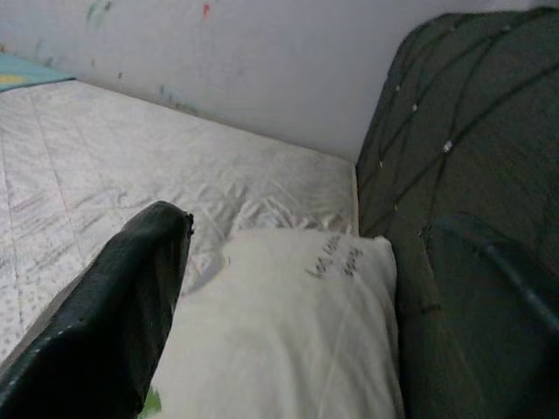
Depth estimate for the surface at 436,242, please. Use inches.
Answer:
Approx. 3.8 inches
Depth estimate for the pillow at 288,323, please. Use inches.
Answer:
Approx. 15.9 inches
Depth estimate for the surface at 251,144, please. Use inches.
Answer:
Approx. 50.8 inches
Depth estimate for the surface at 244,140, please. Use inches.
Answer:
Approx. 51.2 inches
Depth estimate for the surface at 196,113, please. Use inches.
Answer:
Approx. 56.7 inches
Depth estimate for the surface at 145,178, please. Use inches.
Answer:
Approx. 36.5 inches
